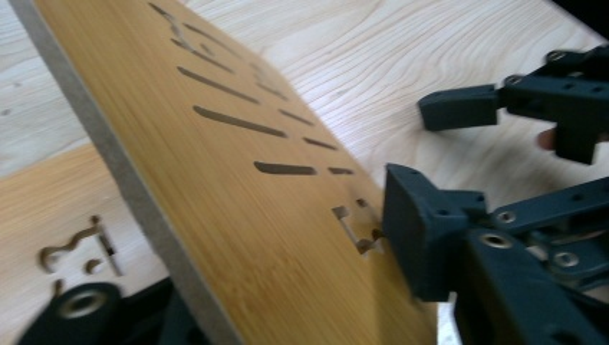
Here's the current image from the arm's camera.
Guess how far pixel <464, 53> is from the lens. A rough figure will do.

About 0.23 metres

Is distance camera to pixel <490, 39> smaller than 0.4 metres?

Yes

